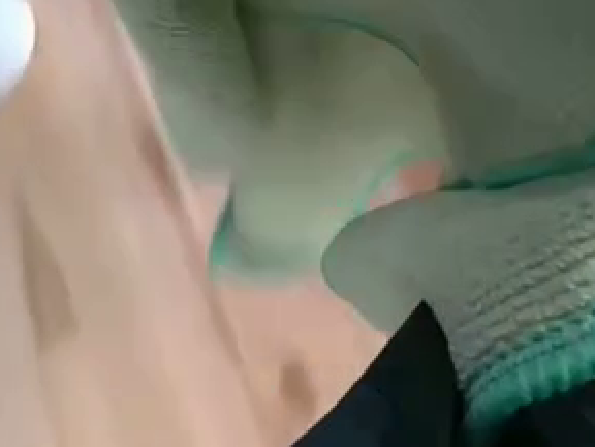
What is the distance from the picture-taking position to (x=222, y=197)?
17.58 inches

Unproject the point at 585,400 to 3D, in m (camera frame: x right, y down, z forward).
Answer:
(0.030, 0.018, 0.066)

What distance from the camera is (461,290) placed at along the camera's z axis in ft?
0.31

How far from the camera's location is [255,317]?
432 millimetres

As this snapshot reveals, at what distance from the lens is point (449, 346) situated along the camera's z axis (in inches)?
3.28

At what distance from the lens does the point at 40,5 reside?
518 millimetres

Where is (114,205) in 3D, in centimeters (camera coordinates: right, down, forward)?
(-12.0, -1.2, 47.1)

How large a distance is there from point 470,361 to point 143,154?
1.371ft

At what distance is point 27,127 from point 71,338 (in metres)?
0.15

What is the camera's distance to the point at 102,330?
17.88 inches

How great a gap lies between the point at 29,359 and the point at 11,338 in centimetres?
2.0

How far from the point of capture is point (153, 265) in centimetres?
45.5

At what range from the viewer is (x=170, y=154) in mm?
469

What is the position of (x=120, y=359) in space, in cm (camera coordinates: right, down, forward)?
(-11.0, 8.6, 44.7)

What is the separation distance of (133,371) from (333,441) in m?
0.40

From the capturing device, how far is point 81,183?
18.90 inches

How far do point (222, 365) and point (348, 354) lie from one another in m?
0.08
